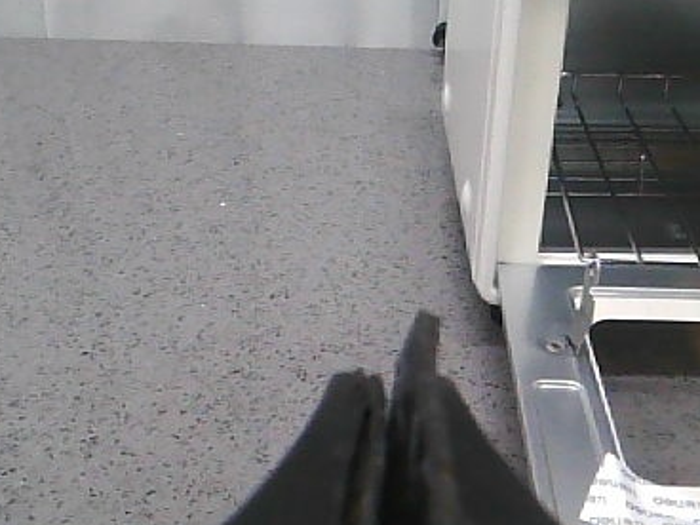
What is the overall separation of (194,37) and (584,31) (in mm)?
340

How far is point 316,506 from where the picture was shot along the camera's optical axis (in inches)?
3.32

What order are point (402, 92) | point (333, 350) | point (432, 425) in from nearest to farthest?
point (432, 425)
point (333, 350)
point (402, 92)

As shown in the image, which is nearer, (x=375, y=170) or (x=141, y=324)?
(x=141, y=324)

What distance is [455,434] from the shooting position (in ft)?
0.331

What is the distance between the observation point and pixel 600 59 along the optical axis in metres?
0.553

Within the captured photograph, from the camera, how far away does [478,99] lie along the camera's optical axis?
39.8cm

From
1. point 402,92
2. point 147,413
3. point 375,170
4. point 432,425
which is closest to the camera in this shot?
point 432,425

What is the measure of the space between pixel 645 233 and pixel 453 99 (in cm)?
12.7

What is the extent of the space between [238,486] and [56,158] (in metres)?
0.305

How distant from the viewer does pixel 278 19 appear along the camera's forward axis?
745 millimetres

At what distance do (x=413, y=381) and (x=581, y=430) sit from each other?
0.712 feet

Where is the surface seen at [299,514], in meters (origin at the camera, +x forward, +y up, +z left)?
(0.083, -0.022, 0.004)

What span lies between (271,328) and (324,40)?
38.4 centimetres

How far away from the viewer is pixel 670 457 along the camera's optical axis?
35.7cm

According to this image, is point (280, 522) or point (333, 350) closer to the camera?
point (280, 522)

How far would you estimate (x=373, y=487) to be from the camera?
3.94 inches

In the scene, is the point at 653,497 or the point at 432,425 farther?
the point at 653,497

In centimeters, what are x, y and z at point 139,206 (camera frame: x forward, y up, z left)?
(52.8, 3.2, 11.7)

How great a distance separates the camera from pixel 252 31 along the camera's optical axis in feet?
2.464

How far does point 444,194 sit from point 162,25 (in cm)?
32.7

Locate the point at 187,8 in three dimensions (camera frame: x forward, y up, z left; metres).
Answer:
(0.742, 0.201, 0.128)

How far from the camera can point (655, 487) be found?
0.299 metres
